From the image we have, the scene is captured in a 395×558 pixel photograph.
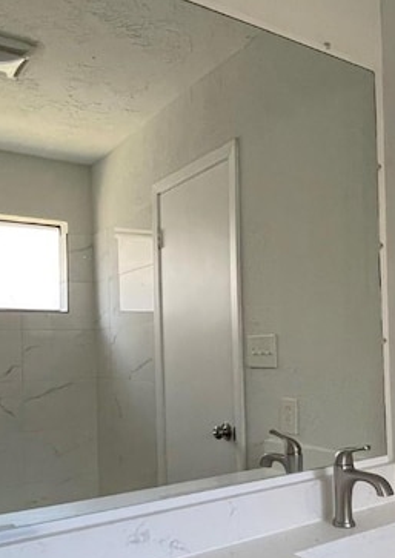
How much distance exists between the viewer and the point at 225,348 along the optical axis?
1462mm

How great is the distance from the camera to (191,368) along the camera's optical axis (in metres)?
1.44

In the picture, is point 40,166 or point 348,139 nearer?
point 40,166

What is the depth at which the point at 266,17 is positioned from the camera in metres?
1.47

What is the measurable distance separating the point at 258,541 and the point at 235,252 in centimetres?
72

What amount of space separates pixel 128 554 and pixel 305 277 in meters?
0.85

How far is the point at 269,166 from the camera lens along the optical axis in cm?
156

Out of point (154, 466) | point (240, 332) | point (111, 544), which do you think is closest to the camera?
point (111, 544)

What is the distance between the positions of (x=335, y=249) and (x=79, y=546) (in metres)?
1.02

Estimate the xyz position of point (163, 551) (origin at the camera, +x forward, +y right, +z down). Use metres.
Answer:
(1.08, -0.07, 0.55)

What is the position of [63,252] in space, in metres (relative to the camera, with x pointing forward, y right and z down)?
(1.26, -0.30, -0.05)

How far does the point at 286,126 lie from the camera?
1.57 m

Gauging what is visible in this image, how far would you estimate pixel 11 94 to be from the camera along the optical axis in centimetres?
122

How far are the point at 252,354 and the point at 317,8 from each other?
36.3 inches

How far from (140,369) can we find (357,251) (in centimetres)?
69

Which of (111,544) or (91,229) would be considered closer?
(111,544)

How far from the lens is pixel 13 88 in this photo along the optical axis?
122 centimetres

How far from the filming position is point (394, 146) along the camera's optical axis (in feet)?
5.26

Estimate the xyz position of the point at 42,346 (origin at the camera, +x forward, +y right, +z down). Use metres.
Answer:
(1.23, -0.34, 0.16)

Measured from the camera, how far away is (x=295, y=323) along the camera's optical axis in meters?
1.52

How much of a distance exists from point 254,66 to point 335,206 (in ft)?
1.40

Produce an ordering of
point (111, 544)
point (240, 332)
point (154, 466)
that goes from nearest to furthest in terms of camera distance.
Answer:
1. point (111, 544)
2. point (154, 466)
3. point (240, 332)

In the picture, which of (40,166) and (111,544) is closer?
(111,544)
